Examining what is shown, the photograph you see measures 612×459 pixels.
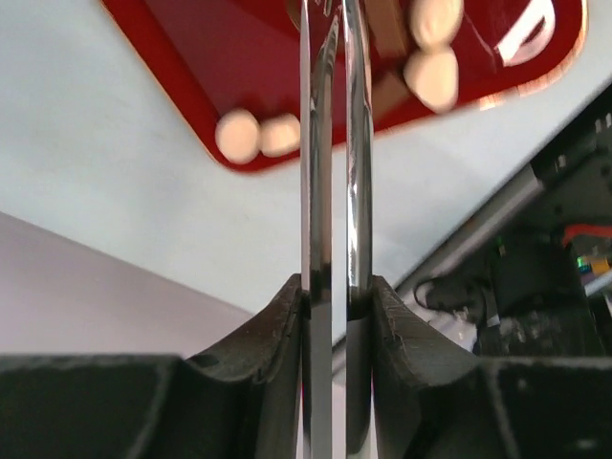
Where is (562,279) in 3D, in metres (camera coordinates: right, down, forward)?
(0.179, 0.035, 0.269)

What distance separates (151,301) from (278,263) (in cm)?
18.7

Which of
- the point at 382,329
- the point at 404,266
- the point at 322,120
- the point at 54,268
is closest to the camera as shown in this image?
the point at 382,329

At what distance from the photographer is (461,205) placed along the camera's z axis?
0.31m

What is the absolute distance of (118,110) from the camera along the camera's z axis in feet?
1.03

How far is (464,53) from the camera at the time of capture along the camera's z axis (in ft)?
0.77

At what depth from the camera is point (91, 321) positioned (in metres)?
0.46

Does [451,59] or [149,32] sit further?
[149,32]

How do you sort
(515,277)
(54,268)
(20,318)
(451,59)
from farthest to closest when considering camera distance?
(54,268), (20,318), (515,277), (451,59)

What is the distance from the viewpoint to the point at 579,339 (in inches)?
8.29

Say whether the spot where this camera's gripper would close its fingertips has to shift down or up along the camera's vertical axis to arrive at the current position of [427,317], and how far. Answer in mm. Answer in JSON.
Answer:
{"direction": "down", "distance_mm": 70}

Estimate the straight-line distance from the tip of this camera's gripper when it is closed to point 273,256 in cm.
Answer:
24.7

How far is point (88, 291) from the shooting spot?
0.48m

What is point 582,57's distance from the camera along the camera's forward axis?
224 millimetres

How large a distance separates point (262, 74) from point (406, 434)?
0.25 metres

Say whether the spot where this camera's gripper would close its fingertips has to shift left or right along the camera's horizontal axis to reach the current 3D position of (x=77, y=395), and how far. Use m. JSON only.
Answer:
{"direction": "left", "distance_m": 0.030}

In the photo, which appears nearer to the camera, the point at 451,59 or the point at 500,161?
the point at 451,59

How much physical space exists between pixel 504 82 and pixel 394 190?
0.368ft

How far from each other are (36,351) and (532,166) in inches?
18.64

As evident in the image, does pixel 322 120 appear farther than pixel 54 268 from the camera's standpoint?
No

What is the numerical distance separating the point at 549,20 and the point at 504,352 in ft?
0.63

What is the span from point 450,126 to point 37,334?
43.3 cm

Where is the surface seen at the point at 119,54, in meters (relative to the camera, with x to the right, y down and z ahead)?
(-0.123, -0.115, 0.283)

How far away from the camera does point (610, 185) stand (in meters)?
0.27

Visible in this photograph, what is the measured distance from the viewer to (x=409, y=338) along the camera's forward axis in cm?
8.4

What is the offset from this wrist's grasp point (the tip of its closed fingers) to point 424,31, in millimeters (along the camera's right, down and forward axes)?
(52, -126, 69)

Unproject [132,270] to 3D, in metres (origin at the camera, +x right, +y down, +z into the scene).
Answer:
(-0.183, 0.043, 0.454)
